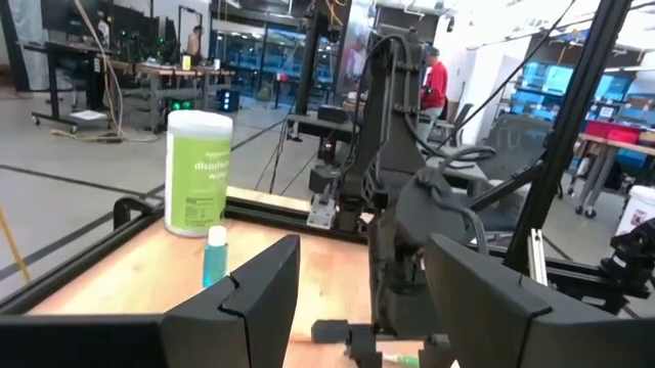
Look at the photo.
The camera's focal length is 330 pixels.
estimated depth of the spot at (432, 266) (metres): 0.10
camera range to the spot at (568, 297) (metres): 0.06
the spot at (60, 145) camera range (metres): 3.28
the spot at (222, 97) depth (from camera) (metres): 5.51
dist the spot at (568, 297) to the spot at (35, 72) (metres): 6.06
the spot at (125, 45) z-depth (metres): 3.96
